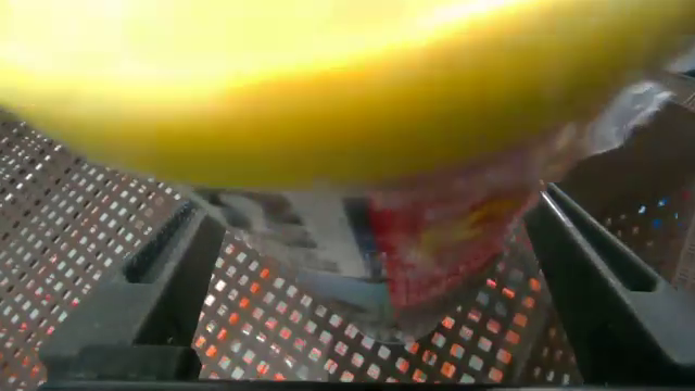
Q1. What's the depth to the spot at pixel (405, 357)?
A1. 21.2 cm

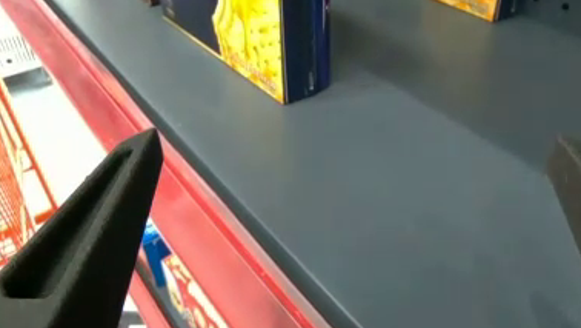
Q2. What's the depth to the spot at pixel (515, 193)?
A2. 24.8 cm

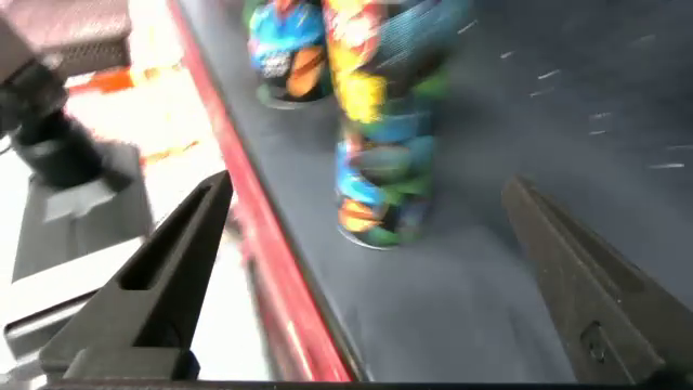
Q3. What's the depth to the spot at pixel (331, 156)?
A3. 34.1 cm

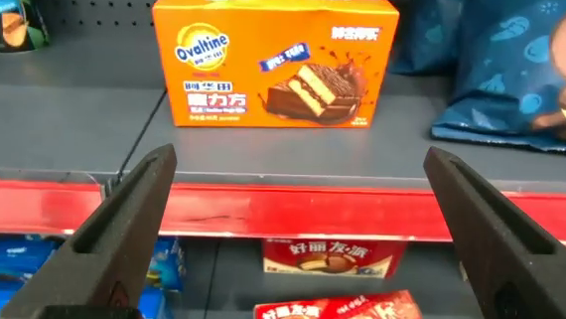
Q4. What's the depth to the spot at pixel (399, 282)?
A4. 61.3 cm

